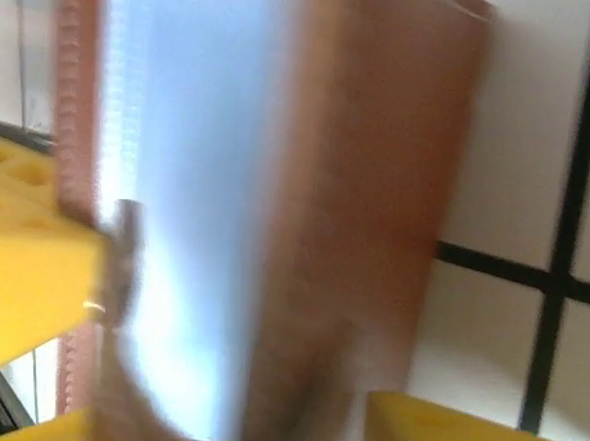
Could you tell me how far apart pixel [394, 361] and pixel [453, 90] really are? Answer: Best guess: 2.1 in.
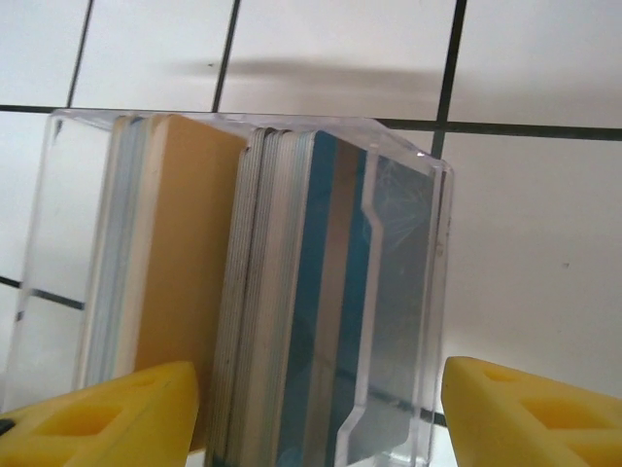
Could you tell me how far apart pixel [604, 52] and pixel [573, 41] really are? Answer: Best guess: 0.4 in.
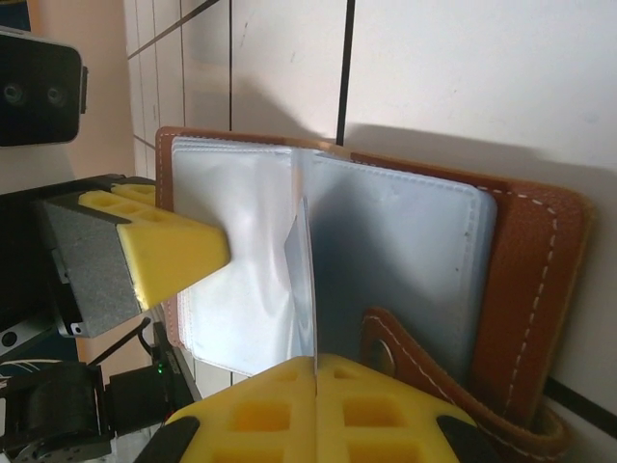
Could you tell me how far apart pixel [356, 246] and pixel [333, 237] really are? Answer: Best guess: 0.3 in.
